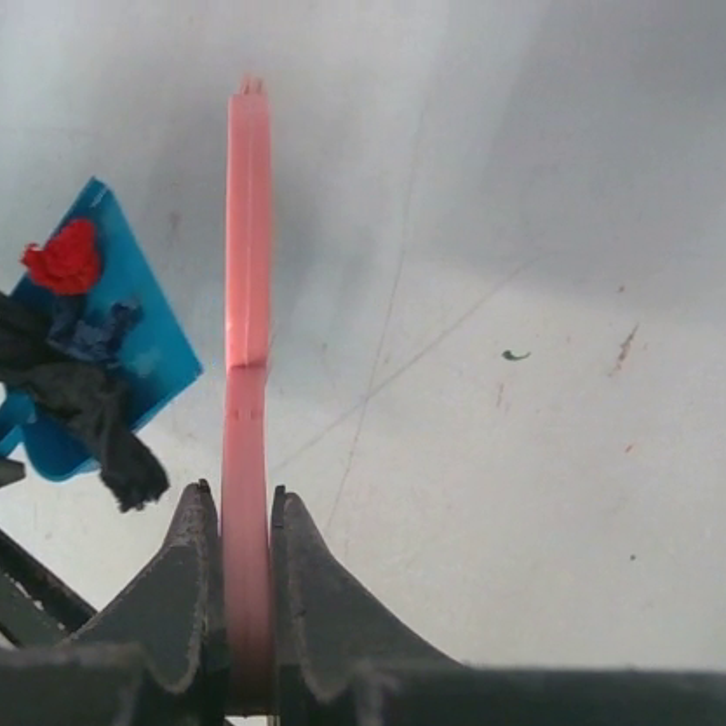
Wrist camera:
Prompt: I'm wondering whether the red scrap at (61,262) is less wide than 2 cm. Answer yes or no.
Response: No

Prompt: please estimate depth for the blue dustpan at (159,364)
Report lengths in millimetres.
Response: 342 mm from the camera.

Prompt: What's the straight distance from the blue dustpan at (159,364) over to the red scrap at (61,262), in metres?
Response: About 0.076 m apart.

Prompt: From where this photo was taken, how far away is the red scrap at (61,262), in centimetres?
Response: I'd say 36.5 cm.

